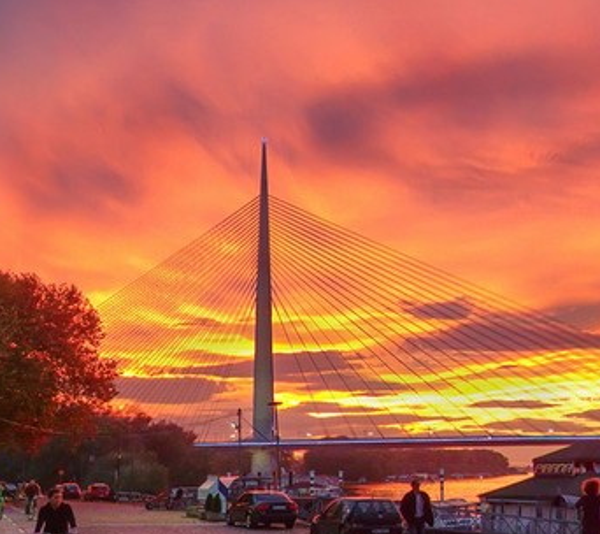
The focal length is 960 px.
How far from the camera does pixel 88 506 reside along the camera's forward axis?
73727 millimetres

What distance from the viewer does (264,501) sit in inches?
1522

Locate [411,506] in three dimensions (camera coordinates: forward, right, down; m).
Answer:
(21.95, 2.61, 5.61)

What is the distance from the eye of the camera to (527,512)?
57501 millimetres

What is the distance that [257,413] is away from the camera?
57.2 metres

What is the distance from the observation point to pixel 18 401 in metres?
61.4

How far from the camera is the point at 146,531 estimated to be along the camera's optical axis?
37.4 m

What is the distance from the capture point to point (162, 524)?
43.6 metres

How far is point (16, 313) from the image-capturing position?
6310 cm

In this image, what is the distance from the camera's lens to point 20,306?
2599 inches
